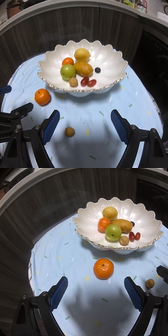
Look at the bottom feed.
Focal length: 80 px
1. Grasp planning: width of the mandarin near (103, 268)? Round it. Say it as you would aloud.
Five centimetres
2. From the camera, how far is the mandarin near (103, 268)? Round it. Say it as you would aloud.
Seventeen centimetres
